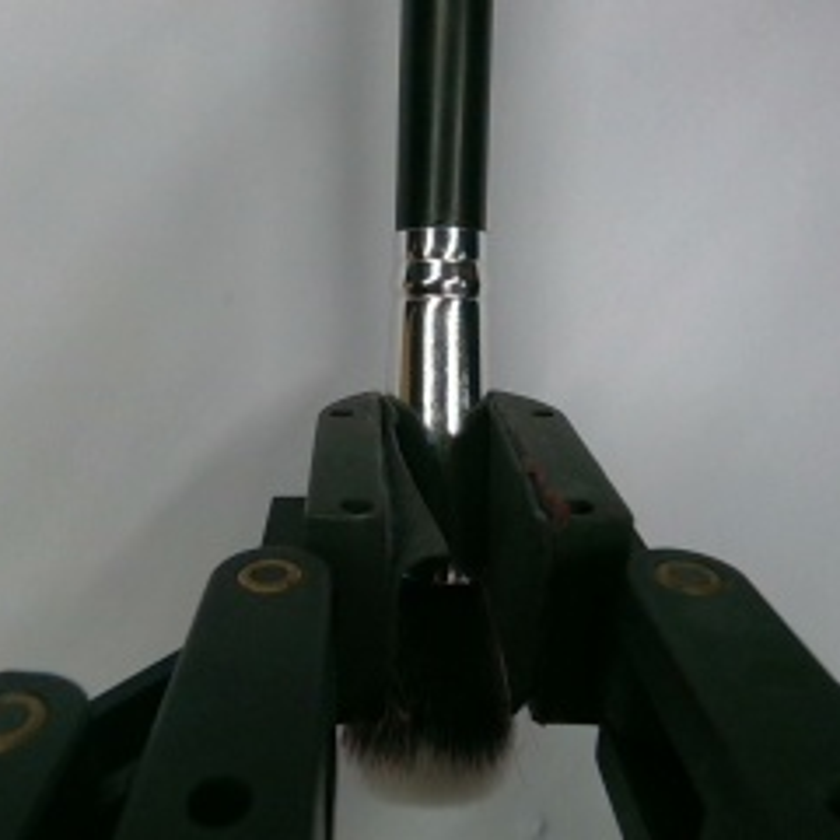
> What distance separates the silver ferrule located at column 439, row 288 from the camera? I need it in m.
0.084 meters
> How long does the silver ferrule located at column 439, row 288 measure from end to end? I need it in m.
0.024 meters
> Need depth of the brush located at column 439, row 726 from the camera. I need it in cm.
8.5 centimeters
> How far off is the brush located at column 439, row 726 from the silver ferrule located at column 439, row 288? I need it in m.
0.049 meters
